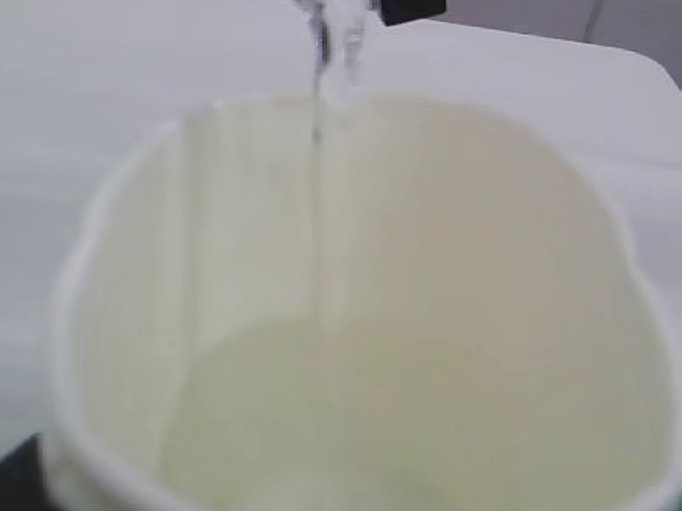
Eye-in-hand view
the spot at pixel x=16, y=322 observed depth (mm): 230
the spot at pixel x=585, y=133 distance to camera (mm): 390
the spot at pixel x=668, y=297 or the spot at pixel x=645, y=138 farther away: spot at pixel x=645, y=138
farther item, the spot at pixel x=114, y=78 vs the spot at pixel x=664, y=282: spot at pixel x=114, y=78
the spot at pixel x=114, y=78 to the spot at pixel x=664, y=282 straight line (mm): 265
